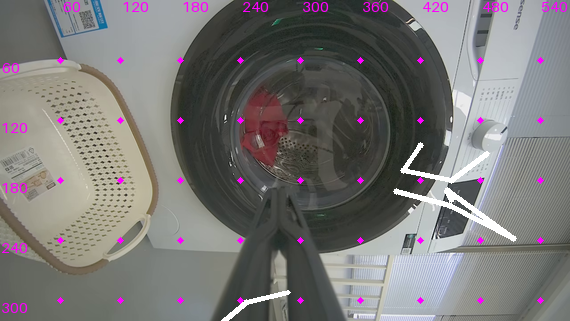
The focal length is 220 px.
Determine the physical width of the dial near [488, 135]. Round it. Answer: 5 cm
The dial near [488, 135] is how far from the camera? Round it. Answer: 35 cm or so.
